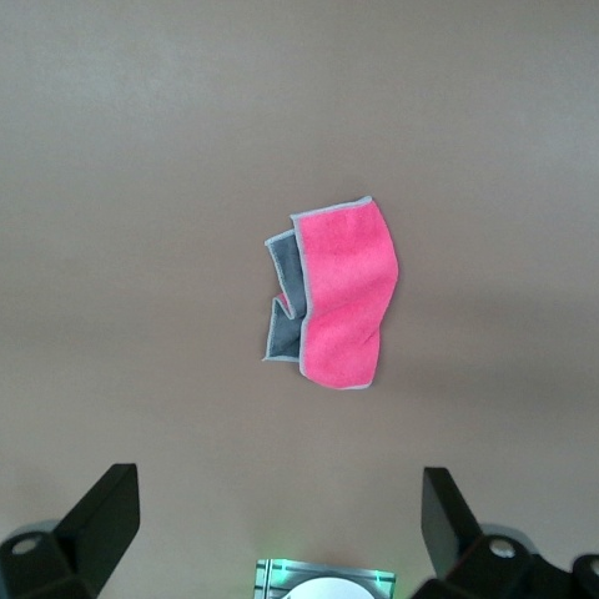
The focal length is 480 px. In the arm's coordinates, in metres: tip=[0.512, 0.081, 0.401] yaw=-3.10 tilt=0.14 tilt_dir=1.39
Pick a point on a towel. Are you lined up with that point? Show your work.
Towel: pixel (335, 262)
Spot straight below the gripper: (314, 267)
Offset right in the image ≈ 0.023 m
Offset up in the image ≈ 0.005 m
Image right, in the arm's axes = (cos(yaw), sin(yaw)) = (cos(-3.10), sin(-3.10)) = (-0.999, -0.042)
Image up, in the arm's axes = (-sin(yaw), cos(yaw)) = (0.042, -0.999)
Move = offset right × image right + offset up × image up = 0.023 × (-0.999, -0.042) + 0.005 × (0.042, -0.999) = (-0.023, -0.006) m
New position = tip + move = (0.512, 0.081) + (-0.023, -0.006) = (0.489, 0.075) m
Distance to move = √((-0.023)² + (-0.006)²) = 0.024 m
Lined up (within 0.02 m)? 0.024 ≥ 0.02, so no
